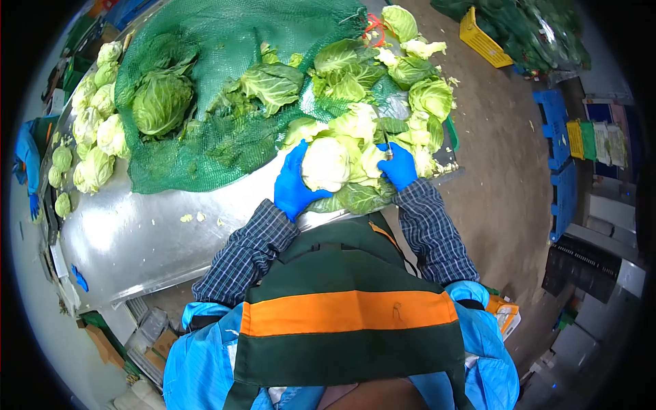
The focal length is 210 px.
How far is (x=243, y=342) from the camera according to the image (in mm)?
164

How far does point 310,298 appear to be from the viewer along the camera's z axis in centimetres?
20.2

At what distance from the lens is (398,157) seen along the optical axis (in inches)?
16.85

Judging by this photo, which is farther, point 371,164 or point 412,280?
point 371,164

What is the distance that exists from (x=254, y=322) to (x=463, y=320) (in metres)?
0.241

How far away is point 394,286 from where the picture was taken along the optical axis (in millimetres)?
219

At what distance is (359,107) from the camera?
45.1 centimetres

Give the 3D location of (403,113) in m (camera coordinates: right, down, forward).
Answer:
(0.194, -0.266, 0.507)

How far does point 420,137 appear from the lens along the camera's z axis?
486 mm

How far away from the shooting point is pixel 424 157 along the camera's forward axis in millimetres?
464

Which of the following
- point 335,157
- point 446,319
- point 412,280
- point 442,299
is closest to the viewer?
point 446,319

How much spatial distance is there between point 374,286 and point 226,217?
1.486 feet

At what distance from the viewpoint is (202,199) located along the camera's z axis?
1.625 ft

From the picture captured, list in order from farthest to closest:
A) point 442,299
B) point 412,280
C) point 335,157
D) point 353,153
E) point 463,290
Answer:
point 353,153 → point 335,157 → point 463,290 → point 412,280 → point 442,299

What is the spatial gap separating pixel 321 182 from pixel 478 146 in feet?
5.285

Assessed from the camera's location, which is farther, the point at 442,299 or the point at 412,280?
the point at 412,280

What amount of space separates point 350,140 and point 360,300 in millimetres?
364

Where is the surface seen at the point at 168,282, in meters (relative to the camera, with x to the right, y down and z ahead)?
(-0.503, 0.219, 0.471)

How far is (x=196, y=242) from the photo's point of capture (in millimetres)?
503

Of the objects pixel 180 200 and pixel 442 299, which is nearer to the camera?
pixel 442 299

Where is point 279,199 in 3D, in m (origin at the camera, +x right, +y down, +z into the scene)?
(-0.106, -0.023, 0.411)

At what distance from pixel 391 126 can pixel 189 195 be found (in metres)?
0.568

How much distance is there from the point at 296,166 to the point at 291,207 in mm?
81
